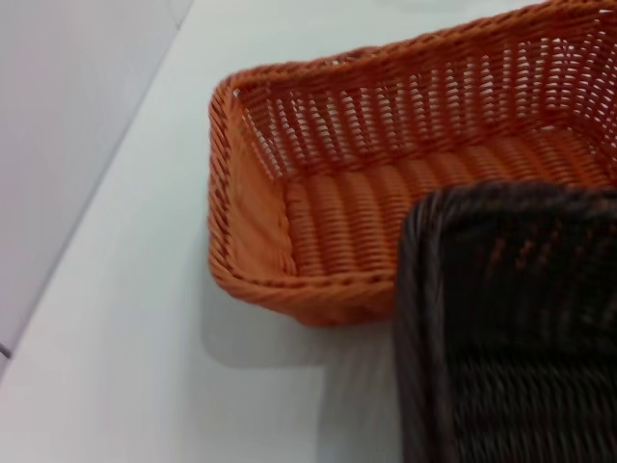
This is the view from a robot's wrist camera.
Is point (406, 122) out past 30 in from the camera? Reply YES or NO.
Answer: NO.
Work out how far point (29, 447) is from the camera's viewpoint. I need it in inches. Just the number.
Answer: 15.1
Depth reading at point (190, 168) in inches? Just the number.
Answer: 20.9
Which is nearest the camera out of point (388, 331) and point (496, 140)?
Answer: point (388, 331)
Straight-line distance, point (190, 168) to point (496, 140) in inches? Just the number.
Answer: 10.4
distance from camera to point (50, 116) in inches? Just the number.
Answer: 19.1
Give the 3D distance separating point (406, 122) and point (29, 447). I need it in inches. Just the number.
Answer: 14.1
